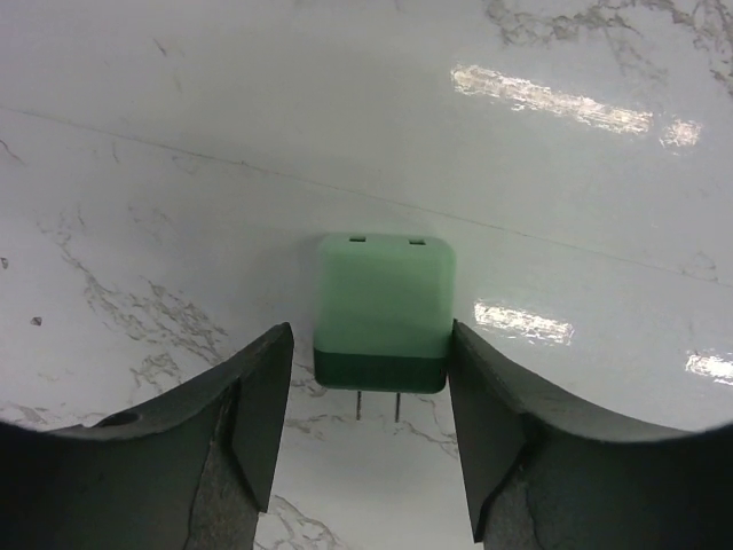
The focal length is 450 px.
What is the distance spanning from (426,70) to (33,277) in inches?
5.95

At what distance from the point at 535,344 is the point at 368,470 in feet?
0.260

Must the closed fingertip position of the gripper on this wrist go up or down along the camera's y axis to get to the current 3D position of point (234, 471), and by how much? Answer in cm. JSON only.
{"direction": "down", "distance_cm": 2.1}

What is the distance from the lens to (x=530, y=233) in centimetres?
14.7

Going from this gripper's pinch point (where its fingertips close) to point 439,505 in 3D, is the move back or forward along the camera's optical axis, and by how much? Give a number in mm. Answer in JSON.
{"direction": "forward", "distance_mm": 27}

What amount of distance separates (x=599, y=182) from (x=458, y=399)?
8.3 centimetres

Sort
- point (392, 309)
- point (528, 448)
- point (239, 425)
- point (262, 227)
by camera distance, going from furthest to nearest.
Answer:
point (262, 227) > point (392, 309) > point (239, 425) > point (528, 448)

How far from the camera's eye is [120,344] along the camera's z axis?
16.2 cm

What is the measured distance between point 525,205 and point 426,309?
51 millimetres

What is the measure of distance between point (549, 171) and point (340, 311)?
0.080 m

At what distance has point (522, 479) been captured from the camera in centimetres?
6.8

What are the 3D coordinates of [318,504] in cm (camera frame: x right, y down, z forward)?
(-2.2, 9.1, 17.7)

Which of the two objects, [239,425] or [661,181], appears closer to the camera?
[239,425]

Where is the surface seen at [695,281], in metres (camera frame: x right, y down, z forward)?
(0.109, 0.002, 0.150)

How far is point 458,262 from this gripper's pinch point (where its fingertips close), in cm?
3.8

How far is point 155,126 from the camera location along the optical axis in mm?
142

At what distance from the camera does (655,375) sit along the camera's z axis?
0.523 ft

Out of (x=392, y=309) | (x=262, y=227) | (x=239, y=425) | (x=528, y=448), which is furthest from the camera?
(x=262, y=227)

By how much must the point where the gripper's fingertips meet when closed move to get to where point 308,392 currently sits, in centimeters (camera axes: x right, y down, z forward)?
(-2.2, 2.4, 1.5)

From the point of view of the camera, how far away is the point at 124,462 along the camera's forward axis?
0.054m

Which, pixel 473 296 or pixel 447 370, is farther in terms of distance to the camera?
pixel 473 296

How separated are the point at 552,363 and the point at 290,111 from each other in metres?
0.123

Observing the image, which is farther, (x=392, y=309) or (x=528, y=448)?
(x=392, y=309)

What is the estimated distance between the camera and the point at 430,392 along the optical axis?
0.135 meters

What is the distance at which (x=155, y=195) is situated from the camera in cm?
14.8

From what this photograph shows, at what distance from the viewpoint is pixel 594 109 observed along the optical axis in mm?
137

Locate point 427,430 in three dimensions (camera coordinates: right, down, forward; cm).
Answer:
(2.0, 5.7, 16.7)
